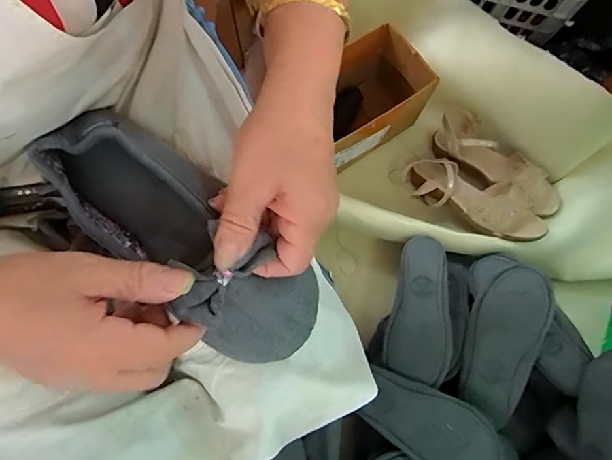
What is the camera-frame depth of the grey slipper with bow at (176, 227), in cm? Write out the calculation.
Edge pixels: (64, 124), (301, 346)
Physical size parallel to the image plane ≈ 22.3 cm
Size in the image = √((301 − 64)² + (346 − 124)²) = 325 px
Focal length ≈ 430 px
Distance = focal length × physical size / size in the image = 430 × 22.3 / 325 = 29.5 cm
